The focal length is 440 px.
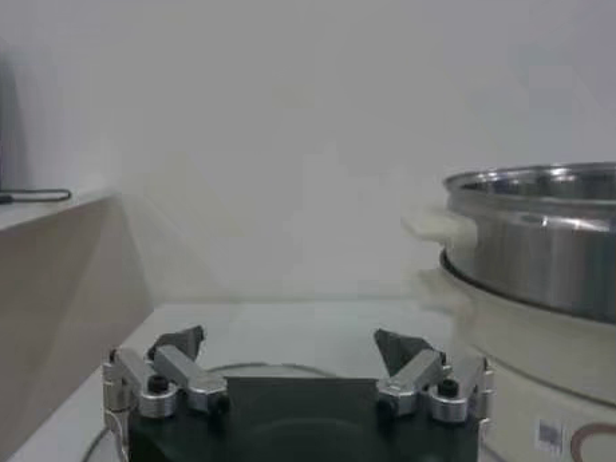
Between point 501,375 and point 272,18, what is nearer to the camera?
point 501,375

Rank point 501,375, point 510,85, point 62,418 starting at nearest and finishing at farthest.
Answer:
1. point 501,375
2. point 62,418
3. point 510,85

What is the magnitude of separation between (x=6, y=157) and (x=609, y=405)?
89.2 centimetres

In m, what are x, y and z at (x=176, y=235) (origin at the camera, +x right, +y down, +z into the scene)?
(-0.227, 0.007, 0.742)

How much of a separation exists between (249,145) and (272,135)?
4.0cm

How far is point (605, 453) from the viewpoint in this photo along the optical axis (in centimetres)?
29.7

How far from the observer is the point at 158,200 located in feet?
2.404

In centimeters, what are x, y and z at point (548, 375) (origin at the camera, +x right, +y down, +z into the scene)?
(16.3, 9.9, 31.3)

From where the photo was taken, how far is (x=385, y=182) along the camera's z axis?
0.695 m

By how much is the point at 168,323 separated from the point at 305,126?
37.0cm

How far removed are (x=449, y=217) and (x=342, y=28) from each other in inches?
16.30

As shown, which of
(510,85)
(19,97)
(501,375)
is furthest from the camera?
(19,97)

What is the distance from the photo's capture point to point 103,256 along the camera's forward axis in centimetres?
76.1

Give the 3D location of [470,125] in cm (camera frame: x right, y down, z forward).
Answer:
(23.8, -15.6, 66.5)

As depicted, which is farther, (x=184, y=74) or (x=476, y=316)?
(x=184, y=74)

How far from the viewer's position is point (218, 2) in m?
0.665

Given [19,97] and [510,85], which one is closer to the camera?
[510,85]

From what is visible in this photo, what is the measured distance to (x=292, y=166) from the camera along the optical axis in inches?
27.68

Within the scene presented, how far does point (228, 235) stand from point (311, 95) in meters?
0.262

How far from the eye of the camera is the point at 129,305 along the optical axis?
773 millimetres

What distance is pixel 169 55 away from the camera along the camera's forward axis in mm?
687

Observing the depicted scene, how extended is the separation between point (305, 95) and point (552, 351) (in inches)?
19.74

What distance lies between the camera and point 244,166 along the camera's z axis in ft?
2.331
